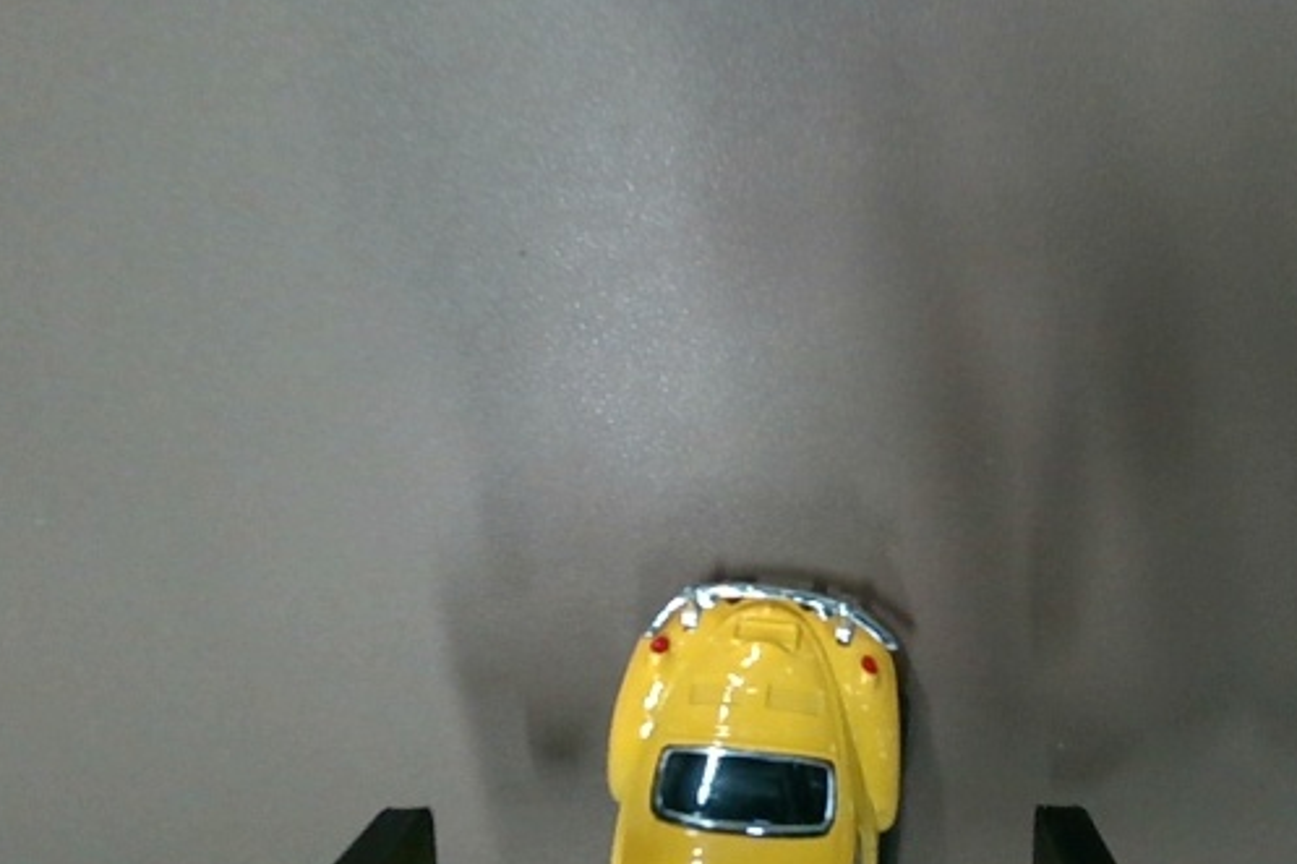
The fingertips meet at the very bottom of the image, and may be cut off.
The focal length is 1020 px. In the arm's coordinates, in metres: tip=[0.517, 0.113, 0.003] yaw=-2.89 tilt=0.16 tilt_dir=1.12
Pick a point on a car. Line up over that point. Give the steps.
Car: at (750, 839)
Where the gripper would land: (738, 827)
Offset right in the image ≈ 0.006 m
Offset up in the image ≈ 0.012 m
Image right, in the arm's axes = (cos(yaw), sin(yaw)) = (cos(-2.89), sin(-2.89)) = (-0.969, -0.249)
Image up, in the arm's axes = (-sin(yaw), cos(yaw)) = (0.249, -0.969)
Move = offset right · image right + offset up · image up = 0.006 · (-0.969, -0.249) + 0.012 · (0.249, -0.969) = (-0.003, -0.013) m
New position = tip + move = (0.517, 0.113) + (-0.003, -0.013) = (0.514, 0.100) m
Distance to move = √((-0.003)² + (-0.013)²) = 0.013 m
Already lined up (within 0.02 m)? 0.013 < 0.02, so yes
